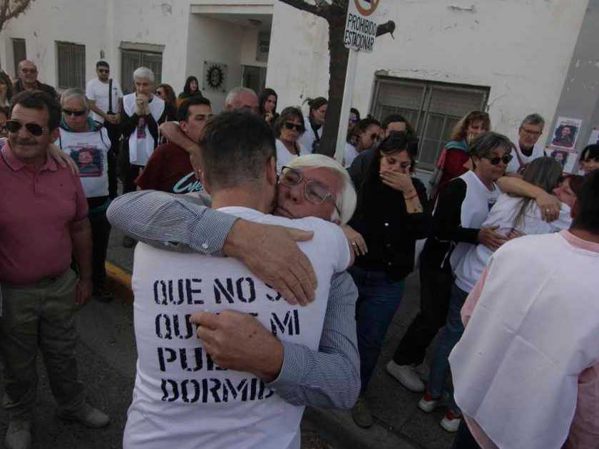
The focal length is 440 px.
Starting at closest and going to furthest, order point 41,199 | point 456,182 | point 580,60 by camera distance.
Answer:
point 41,199, point 456,182, point 580,60

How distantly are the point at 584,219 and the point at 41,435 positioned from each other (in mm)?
3114

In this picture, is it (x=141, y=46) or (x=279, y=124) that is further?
(x=141, y=46)

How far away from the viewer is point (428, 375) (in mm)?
3358

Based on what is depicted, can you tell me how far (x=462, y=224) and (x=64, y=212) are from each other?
2.43m

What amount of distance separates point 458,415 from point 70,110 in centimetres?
363

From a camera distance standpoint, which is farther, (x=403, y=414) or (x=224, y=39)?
(x=224, y=39)

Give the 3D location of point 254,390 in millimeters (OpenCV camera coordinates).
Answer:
(-121, 446, 1165)

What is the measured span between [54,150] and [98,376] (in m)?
1.74

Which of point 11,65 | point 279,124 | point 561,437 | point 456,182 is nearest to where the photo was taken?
point 561,437

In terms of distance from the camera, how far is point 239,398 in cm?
116

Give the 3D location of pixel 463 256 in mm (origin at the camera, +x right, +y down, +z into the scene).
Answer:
(1124, 218, 3064)

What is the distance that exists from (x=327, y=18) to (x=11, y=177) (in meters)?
3.21

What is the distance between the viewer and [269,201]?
1.32 meters

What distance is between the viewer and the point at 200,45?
435 inches

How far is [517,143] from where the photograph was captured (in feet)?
17.3

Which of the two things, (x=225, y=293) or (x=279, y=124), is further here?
(x=279, y=124)

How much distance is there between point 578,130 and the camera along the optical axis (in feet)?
20.7

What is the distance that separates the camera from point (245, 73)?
12.3 meters

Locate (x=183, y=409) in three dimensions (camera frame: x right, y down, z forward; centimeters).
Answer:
(-31, 49, 115)

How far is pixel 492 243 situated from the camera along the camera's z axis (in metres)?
2.74

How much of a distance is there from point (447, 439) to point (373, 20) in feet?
10.2

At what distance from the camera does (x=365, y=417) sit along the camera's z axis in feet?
9.58
